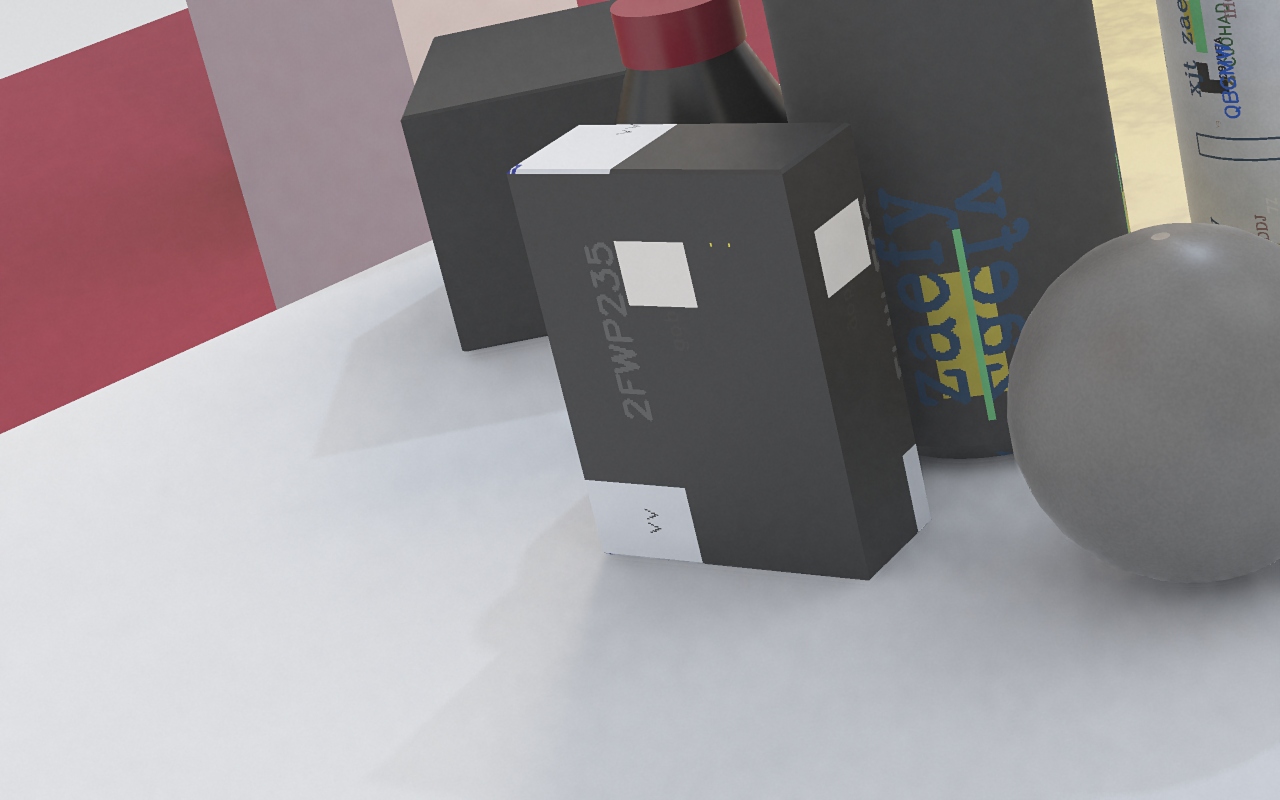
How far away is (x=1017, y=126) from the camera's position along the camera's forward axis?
1.987ft

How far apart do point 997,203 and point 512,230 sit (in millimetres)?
189

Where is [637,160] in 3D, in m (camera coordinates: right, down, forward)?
(-0.001, -0.050, 0.590)

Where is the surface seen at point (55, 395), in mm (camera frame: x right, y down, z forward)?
(-752, -6, 3617)

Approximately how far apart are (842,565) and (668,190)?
0.292ft

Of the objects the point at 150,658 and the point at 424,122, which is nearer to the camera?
the point at 150,658

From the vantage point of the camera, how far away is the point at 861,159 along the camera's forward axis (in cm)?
61.4

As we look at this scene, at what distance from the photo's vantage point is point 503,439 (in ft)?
2.350

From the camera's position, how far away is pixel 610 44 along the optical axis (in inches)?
30.39

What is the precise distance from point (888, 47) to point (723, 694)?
14.3 centimetres

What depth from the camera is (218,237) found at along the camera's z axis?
13.410ft

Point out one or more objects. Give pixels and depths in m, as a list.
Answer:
- box (724, 344): 0.592 m

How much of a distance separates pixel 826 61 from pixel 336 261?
1.530 m

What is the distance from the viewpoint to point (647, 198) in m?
0.586

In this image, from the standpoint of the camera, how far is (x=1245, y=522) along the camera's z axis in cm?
53.3

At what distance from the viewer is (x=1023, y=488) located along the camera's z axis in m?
0.623

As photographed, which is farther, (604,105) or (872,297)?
(604,105)

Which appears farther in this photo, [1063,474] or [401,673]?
[401,673]
